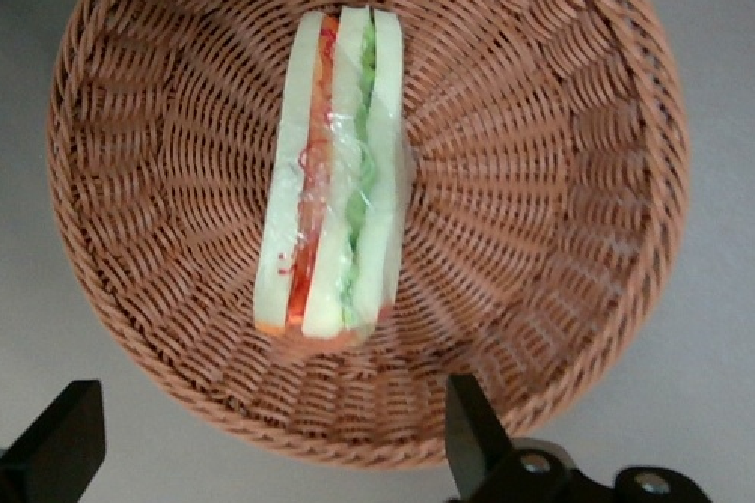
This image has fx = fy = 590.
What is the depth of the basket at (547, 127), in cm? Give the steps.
Actual span ~ 29.0 cm
Edges: (48, 151), (687, 151)
Apparent span = 687 - 48 = 639 px
Depth = focal length * actual span / apparent span = 590 * 29.0 / 639 = 26.8 cm
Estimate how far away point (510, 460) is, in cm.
10.9
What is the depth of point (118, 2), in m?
0.264
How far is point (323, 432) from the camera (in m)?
0.308
